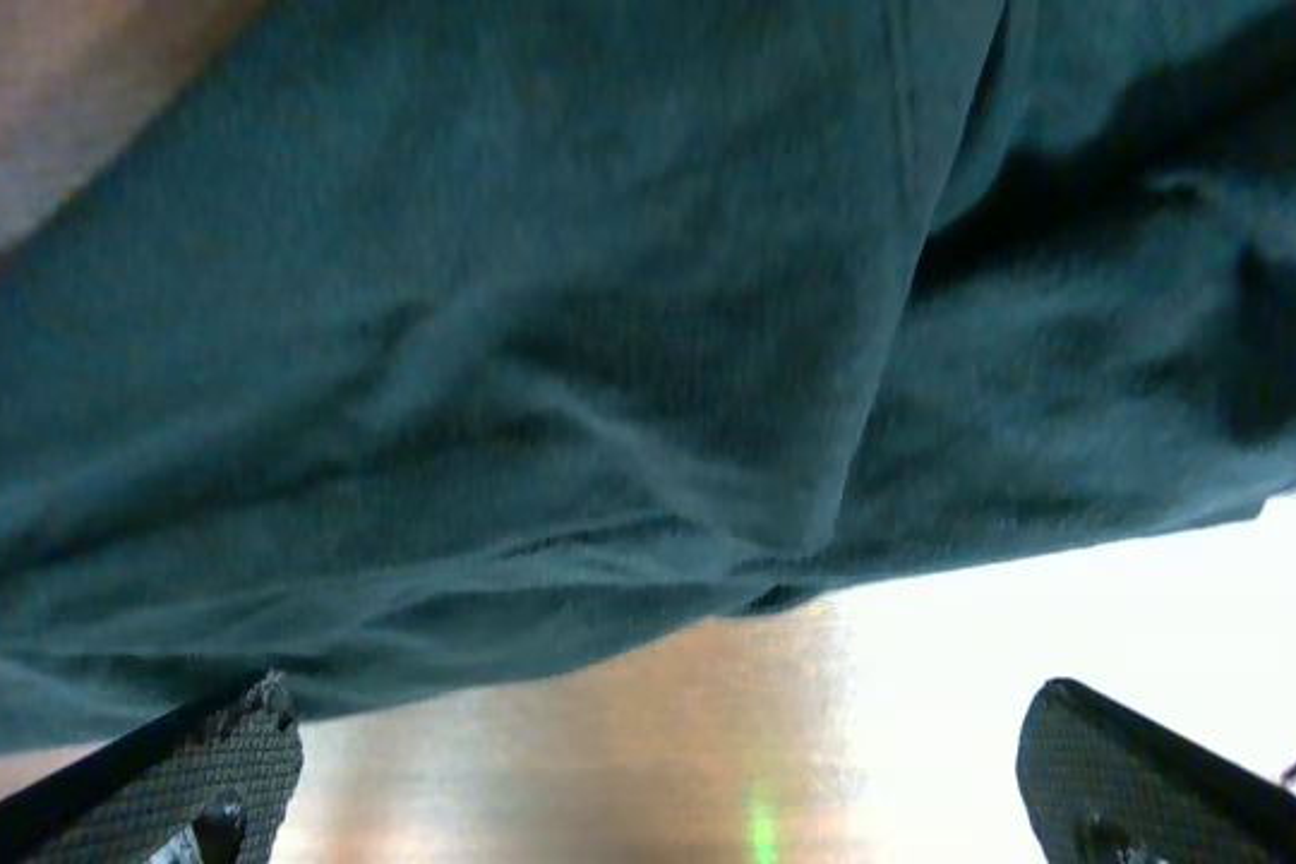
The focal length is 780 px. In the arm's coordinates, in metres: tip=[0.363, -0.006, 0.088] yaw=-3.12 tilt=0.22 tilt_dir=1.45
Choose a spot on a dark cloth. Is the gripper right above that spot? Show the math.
Dark cloth: at (586, 322)
Spot straight below the gripper: (673, 340)
Offset right in the image ≈ -0.019 m
Offset up in the image ≈ 0.002 m
Image right, in the arm's axes = (cos(yaw), sin(yaw)) = (cos(-3.12), sin(-3.12)) = (-1.000, -0.022)
Image up, in the arm's axes = (-sin(yaw), cos(yaw)) = (0.022, -1.000)
Move = offset right · image right + offset up · image up = -0.019 · (-1.000, -0.022) + 0.002 · (0.022, -1.000) = (0.019, -0.002) m
New position = tip + move = (0.363, -0.006) + (0.019, -0.002) = (0.382, -0.008) m
Distance to move = √(0.019² + (-0.002)²) = 0.019 m
Lined up (within 0.02 m)? 0.019 < 0.02, so yes
